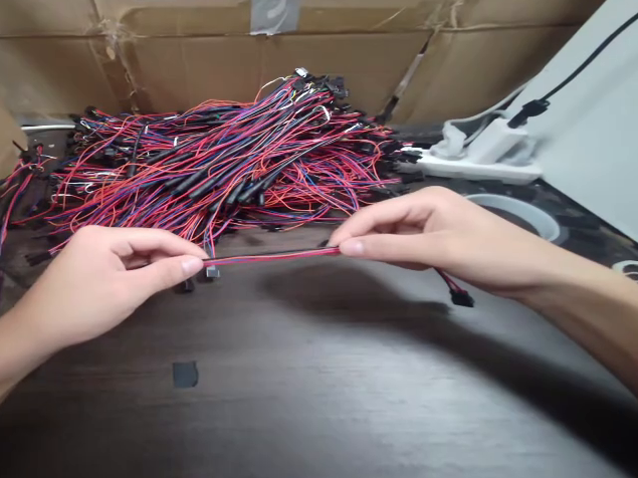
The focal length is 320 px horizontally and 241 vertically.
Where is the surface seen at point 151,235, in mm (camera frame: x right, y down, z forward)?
(-98, 0, 172)

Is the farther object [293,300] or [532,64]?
[532,64]

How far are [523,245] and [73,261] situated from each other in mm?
236

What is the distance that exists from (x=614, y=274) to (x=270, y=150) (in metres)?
0.234

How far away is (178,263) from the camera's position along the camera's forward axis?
183mm

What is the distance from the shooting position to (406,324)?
30.3cm

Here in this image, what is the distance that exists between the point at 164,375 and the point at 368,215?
8.02 inches

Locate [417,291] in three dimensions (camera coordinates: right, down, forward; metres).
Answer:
(0.075, 0.056, 0.324)

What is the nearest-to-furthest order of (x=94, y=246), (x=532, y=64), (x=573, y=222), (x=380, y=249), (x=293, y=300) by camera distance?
(x=94, y=246), (x=380, y=249), (x=293, y=300), (x=573, y=222), (x=532, y=64)

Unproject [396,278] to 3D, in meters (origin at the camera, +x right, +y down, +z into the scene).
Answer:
(0.061, 0.043, 0.329)

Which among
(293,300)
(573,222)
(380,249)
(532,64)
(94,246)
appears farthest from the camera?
(532,64)

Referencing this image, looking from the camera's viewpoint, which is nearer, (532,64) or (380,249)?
(380,249)

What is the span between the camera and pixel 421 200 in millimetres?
223

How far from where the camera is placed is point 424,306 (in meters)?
0.316

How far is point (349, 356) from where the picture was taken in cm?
27.1

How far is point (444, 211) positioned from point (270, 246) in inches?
6.28

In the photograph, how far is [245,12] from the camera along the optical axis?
0.286 metres

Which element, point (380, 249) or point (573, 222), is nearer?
point (380, 249)

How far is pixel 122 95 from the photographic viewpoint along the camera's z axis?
1.159ft

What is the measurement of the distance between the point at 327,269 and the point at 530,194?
247 mm

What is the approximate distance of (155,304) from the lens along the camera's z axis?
0.254m

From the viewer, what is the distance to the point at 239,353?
248 millimetres

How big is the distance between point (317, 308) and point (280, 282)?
1.58 inches
